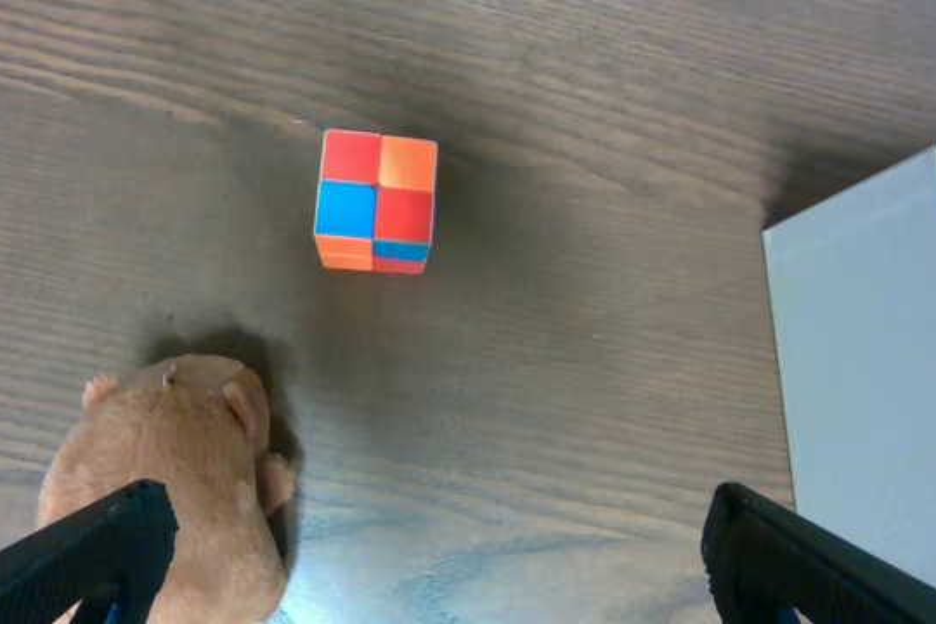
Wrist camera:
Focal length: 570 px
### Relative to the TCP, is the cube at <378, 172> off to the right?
no

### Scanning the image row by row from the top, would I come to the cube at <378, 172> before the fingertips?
yes

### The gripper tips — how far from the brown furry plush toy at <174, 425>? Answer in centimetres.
around 13cm

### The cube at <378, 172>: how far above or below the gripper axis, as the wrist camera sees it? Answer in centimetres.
2cm up

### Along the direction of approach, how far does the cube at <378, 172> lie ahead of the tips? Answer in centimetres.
around 17cm

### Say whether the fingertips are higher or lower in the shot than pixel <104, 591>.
higher

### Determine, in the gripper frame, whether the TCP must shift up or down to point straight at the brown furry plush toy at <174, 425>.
down

